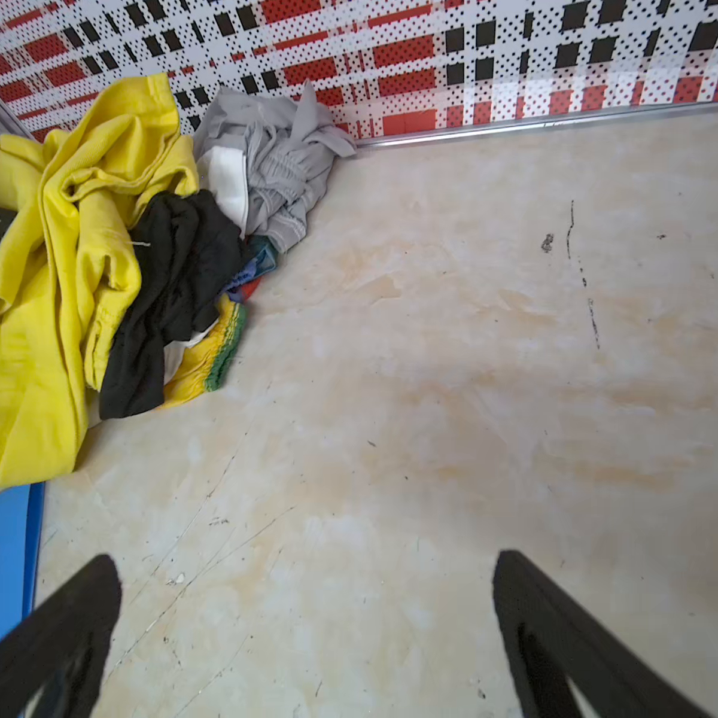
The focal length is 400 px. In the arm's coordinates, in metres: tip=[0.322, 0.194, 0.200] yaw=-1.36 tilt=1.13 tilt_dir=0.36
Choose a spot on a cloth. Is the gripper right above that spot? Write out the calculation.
Cloth: at (218, 347)
Going straight down, the gripper lands at: (400, 633)
Offset right in the image ≈ -0.135 m
Offset up in the image ≈ 0.209 m
Image right, in the arm's axes = (cos(yaw), sin(yaw)) = (cos(-1.36), sin(-1.36)) = (0.209, -0.978)
Image up, in the arm's axes = (-sin(yaw), cos(yaw)) = (0.978, 0.209)
Move = offset right · image right + offset up · image up = -0.135 · (0.209, -0.978) + 0.209 · (0.978, 0.209) = (0.176, 0.176) m
New position = tip + move = (0.322, 0.194) + (0.176, 0.176) = (0.498, 0.370) m
Distance to move = √(0.176² + 0.176²) = 0.249 m
Lined up (within 0.02 m)? 0.249 ≥ 0.02, so no
